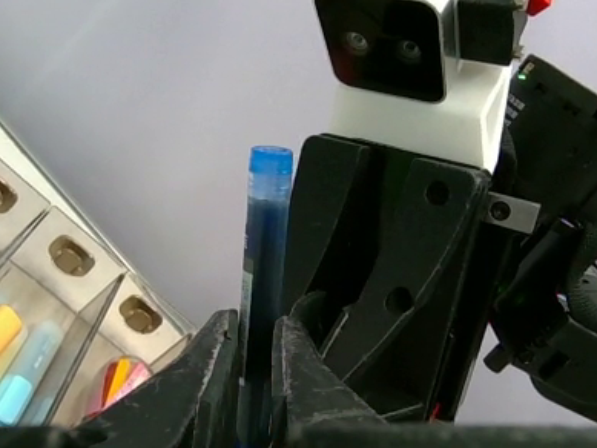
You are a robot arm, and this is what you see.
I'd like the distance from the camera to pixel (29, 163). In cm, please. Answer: Looks like 61.5cm.
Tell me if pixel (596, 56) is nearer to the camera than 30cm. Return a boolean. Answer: False
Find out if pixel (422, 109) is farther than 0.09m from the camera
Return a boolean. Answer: True
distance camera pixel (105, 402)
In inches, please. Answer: Roughly 16.2in.
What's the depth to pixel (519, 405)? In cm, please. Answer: It's about 68.2cm away.
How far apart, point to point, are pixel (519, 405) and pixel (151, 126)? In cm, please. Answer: I'd say 52.1cm.
